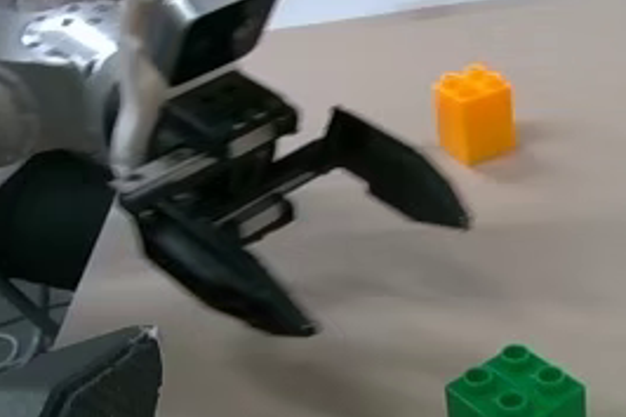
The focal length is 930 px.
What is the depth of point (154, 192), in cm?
32.4
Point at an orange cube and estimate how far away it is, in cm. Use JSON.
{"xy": [476, 116], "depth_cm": 46.9}
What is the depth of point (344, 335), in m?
0.364
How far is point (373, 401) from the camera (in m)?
0.329
